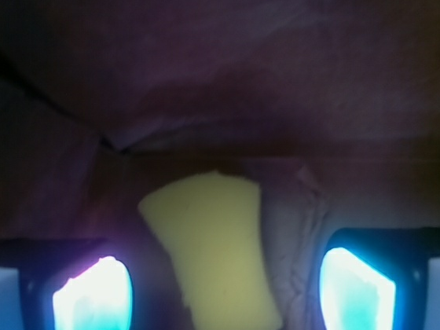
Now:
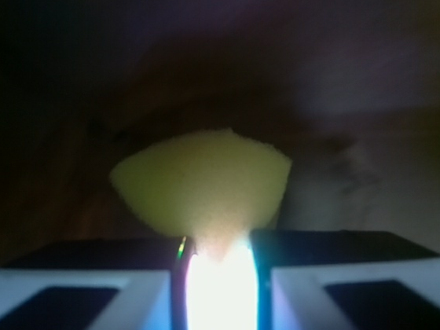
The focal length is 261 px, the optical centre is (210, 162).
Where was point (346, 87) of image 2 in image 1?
[367, 114]
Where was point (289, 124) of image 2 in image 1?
[315, 142]
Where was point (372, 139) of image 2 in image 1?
[388, 161]
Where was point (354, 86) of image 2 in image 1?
[375, 113]
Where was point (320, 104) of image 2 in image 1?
[343, 127]
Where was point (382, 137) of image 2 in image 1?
[397, 160]
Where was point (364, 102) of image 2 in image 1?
[383, 128]
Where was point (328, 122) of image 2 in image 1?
[350, 143]
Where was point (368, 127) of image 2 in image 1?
[385, 150]
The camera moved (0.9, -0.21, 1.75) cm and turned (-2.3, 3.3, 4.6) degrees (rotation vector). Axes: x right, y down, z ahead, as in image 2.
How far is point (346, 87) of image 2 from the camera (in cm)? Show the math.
Same point in image 1: (367, 114)
Lens distortion: too large to triangulate
Depth ≈ 10.4 cm
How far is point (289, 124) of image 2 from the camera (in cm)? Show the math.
Same point in image 1: (315, 142)
Lens distortion: small
With the camera's turn undone = (315, 142) rotated by (2.3, -3.3, -4.6) degrees = (296, 124)
Shift in x = 296 − 289 = 7 px, too small to triangulate
Depth ≈ 11.8 cm
